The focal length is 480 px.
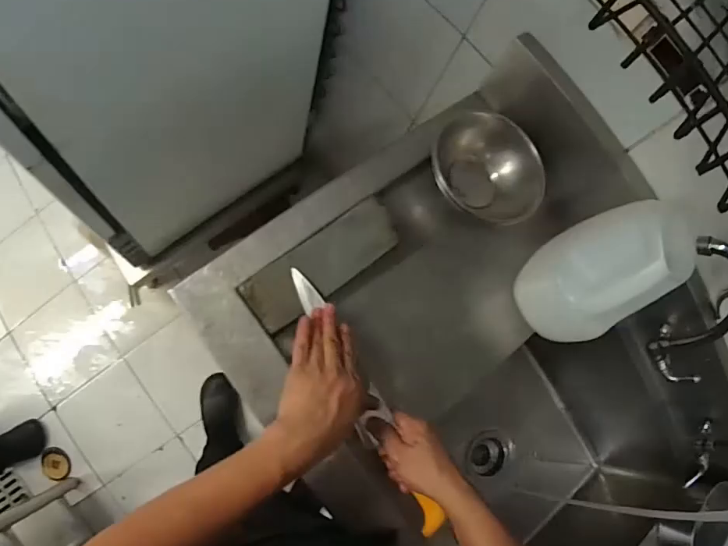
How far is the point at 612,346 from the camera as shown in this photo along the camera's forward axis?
2.499 feet

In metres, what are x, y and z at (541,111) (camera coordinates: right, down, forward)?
(0.272, -0.237, 0.650)

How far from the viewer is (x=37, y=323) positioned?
1.242 meters

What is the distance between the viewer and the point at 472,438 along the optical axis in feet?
3.079

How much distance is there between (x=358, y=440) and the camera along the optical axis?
22.09 inches

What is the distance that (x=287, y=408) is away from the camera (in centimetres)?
45.7

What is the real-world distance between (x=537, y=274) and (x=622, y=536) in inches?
31.34

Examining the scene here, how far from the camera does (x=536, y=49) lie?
1.962 ft

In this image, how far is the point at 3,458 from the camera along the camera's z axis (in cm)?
105.8

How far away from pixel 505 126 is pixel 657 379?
1.600 feet

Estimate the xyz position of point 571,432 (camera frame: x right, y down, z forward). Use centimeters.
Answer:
(46.0, 33.1, 92.4)

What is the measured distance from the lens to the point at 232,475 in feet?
1.284

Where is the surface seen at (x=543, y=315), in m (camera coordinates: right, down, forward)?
(0.246, 0.054, 0.615)

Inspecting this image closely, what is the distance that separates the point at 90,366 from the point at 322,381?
106.7 cm

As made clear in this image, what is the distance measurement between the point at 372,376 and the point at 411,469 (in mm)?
152

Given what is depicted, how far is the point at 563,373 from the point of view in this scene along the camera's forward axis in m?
0.964
